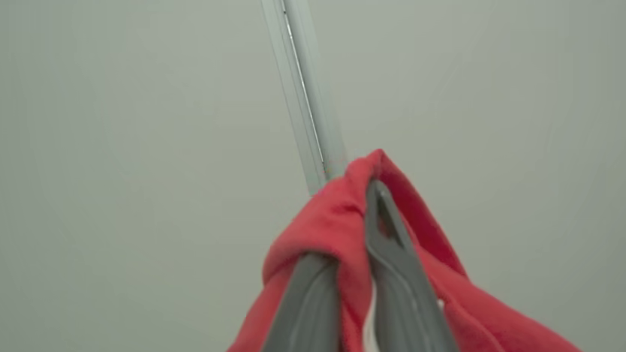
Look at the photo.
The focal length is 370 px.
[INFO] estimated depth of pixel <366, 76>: 53.9 centimetres
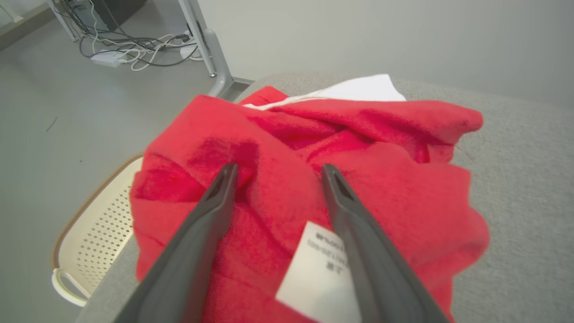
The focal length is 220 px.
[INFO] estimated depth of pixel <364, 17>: 44.7 centimetres
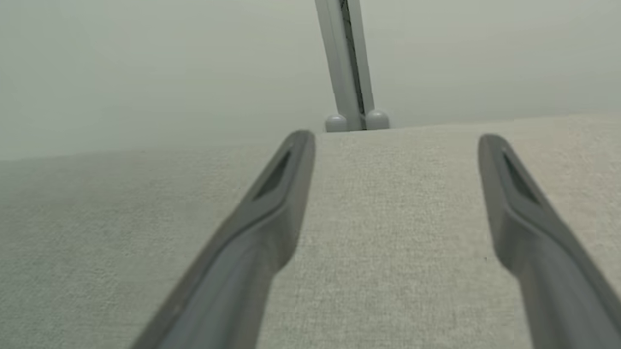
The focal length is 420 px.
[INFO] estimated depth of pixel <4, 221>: 40.0 centimetres
